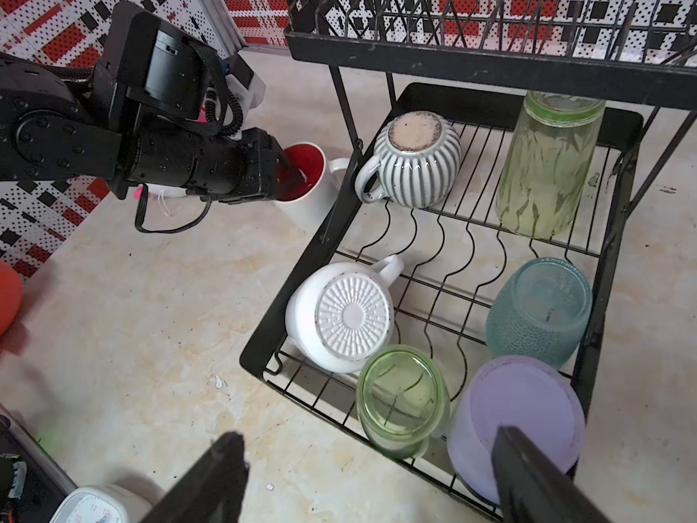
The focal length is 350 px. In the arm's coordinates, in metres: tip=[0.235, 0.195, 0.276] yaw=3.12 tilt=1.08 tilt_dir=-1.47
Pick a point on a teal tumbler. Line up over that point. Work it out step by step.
Teal tumbler: pixel (542, 308)
Where the gripper would land: (430, 500)
Gap right in the picture ≈ 0.099 m
Gap up in the picture ≈ 0.105 m
Picture right, in the arm's axes = (cos(yaw), sin(yaw)) = (cos(3.12), sin(3.12)) = (-1.000, 0.022)
Picture up, in the arm's axes = (-sin(yaw), cos(yaw)) = (-0.022, -1.000)
Move = gap right × picture right + gap up × picture up = 0.099 × (-1.000, 0.022) + 0.105 × (-0.022, -1.000) = (-0.101, -0.103) m
Target = tip + move = (0.235, 0.195) + (-0.101, -0.103) = (0.134, 0.092) m
Distance to move = √((-0.101)² + (-0.103)²) = 0.144 m
Already lined up (within 0.02 m)? 0.144 ≥ 0.02, so no
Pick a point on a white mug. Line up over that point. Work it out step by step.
White mug: pixel (316, 195)
Where the gripper would land: (430, 500)
Gap right in the picture ≈ -0.102 m
Gap up in the picture ≈ 0.285 m
Picture right, in the arm's axes = (cos(yaw), sin(yaw)) = (cos(3.12), sin(3.12)) = (-1.000, 0.022)
Picture up, in the arm's axes = (-sin(yaw), cos(yaw)) = (-0.022, -1.000)
Move = gap right × picture right + gap up × picture up = -0.102 × (-1.000, 0.022) + 0.285 × (-0.022, -1.000) = (0.096, -0.287) m
Target = tip + move = (0.235, 0.195) + (0.096, -0.287) = (0.331, -0.092) m
Distance to move = √(0.096² + (-0.287)²) = 0.303 m
Already lined up (within 0.02 m)? 0.303 ≥ 0.02, so no
